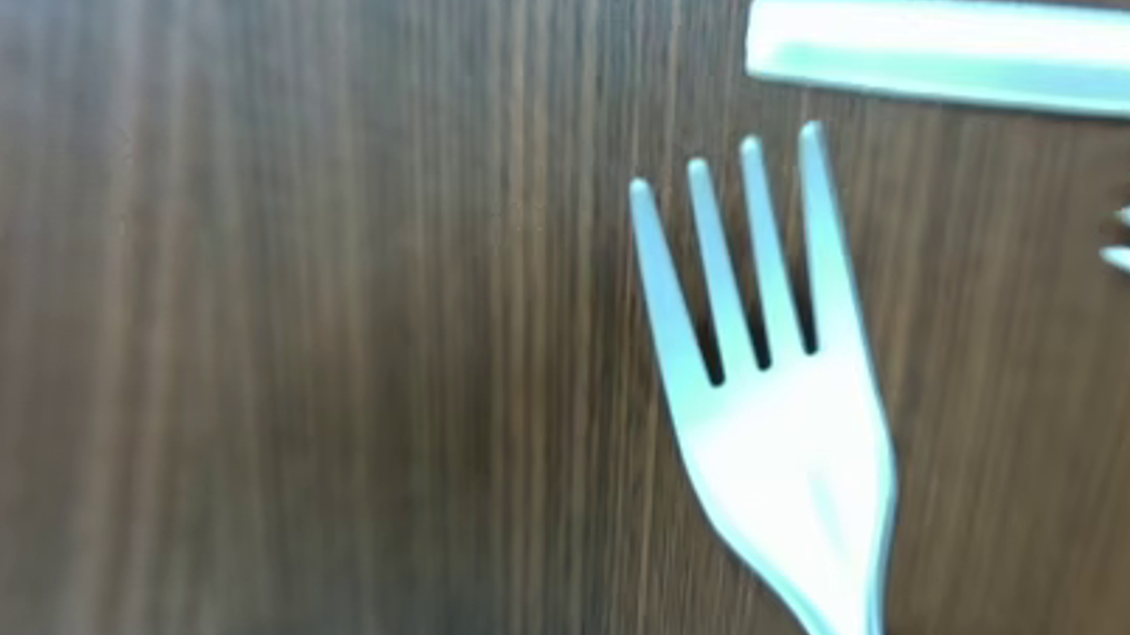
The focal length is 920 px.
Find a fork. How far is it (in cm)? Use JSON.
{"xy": [780, 428], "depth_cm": 12.4}
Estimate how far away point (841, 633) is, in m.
0.131
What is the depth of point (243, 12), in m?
0.105
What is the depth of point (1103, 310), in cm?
12.5
